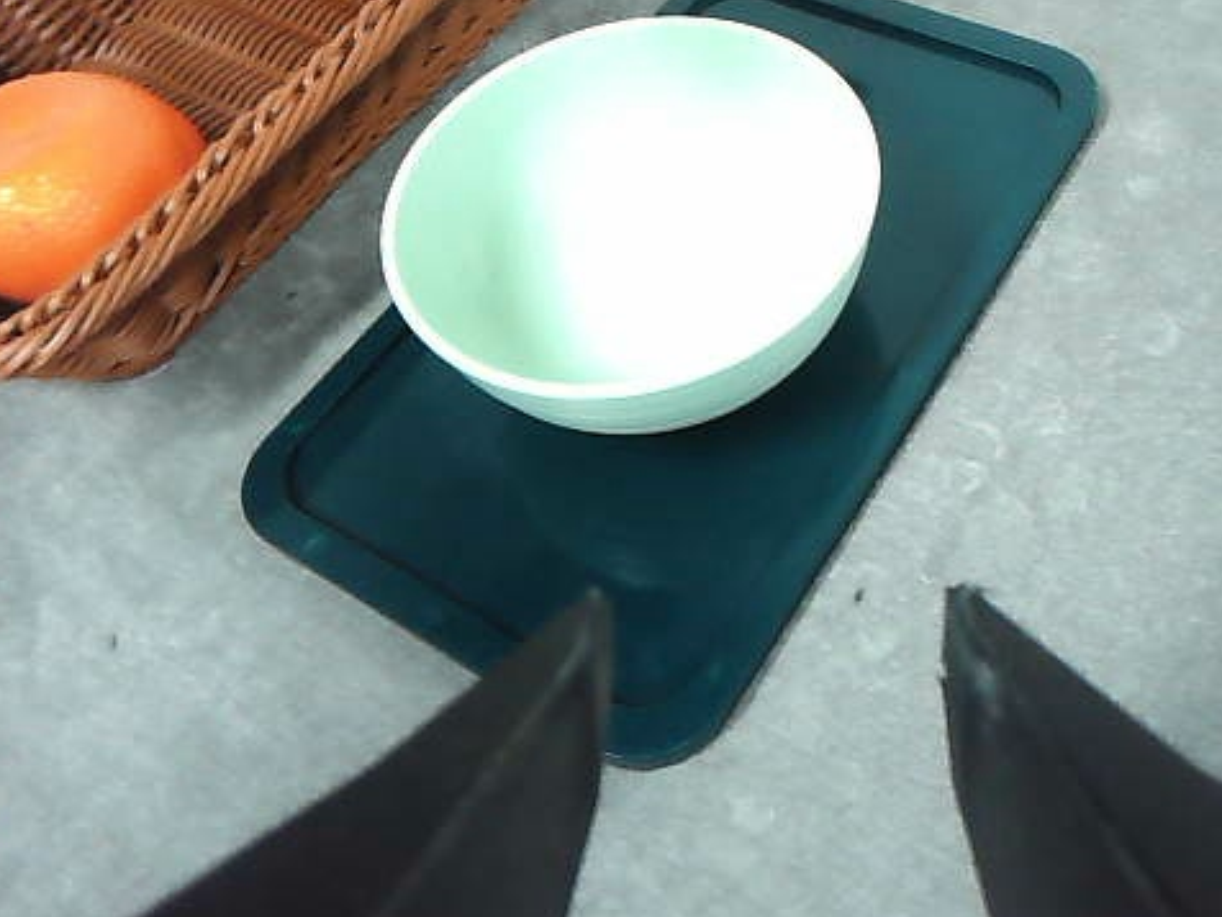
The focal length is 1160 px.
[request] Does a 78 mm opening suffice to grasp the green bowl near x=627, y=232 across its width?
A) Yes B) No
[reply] B)
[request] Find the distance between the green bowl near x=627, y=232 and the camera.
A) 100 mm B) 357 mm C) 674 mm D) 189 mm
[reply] B)
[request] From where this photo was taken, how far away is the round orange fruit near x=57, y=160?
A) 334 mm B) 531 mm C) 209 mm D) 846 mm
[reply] A)
